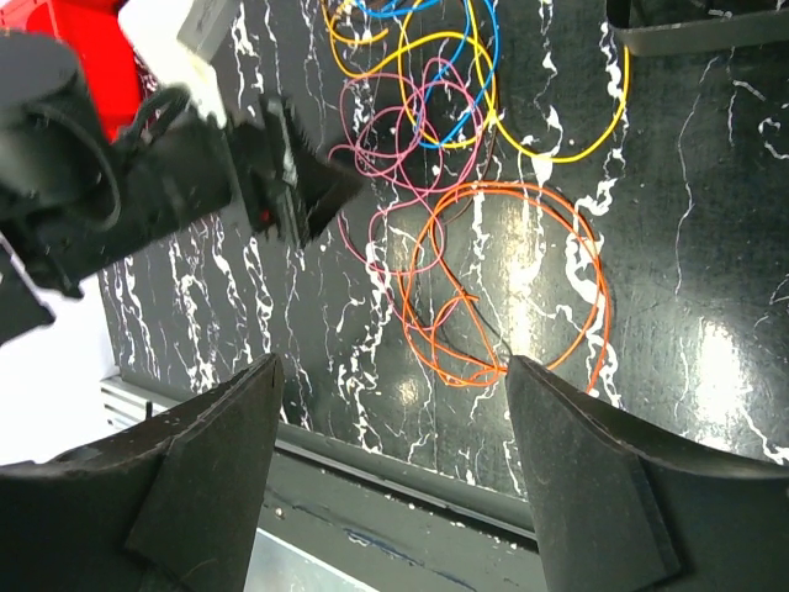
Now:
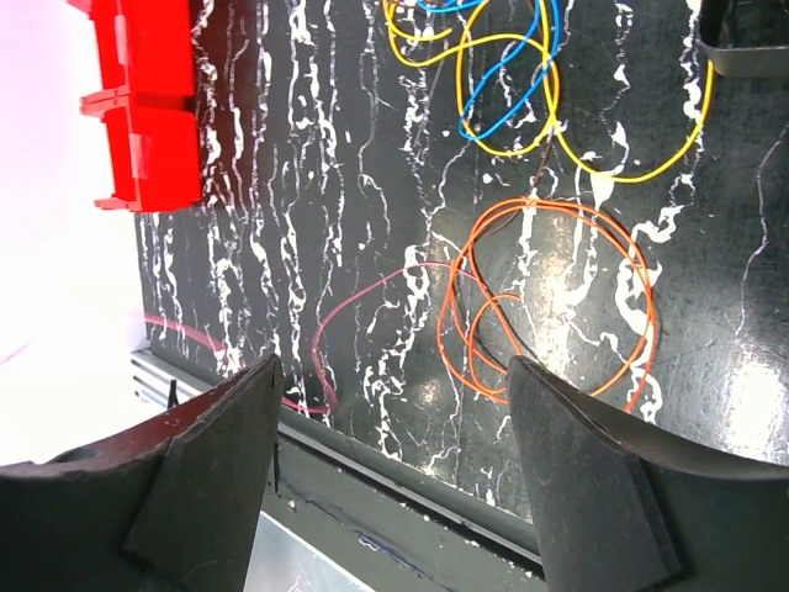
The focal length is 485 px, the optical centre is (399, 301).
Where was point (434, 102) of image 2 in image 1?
[379, 102]
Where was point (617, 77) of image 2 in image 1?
[545, 64]
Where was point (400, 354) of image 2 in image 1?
[370, 349]
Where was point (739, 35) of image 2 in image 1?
[647, 18]
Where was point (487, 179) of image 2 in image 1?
[436, 171]
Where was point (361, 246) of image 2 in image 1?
[323, 247]
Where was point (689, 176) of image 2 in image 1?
[619, 151]
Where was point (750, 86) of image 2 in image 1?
[662, 64]
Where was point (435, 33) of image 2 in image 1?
[373, 36]
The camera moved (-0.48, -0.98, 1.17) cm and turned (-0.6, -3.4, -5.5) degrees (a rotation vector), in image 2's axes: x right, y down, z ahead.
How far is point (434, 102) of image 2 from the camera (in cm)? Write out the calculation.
Match in image 1: (379, 102)
Lens distortion: small
Without the rotation = (379, 102) rotated by (0.6, 3.4, 5.5) degrees = (427, 96)
Shift in x = 427 - 434 = -7 px, too small to triangulate
Depth by eye ≈ 35.9 cm
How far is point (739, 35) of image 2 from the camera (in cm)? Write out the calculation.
Match in image 1: (647, 18)
Lens distortion: small
Without the rotation = (647, 18) rotated by (0.6, 3.4, 5.5) degrees = (714, 29)
Shift in x = 714 - 739 = -25 px
Pixels from centre = 714 - 399 = 315 px
Depth = (focal length × move right - pixels from centre × move ahead) / shift = (485 × (-0.48) - 315 × 1.17) / (-25) = (-232.8 - 368.55) / (-25) = -601.35 / (-25) = 24.1 cm
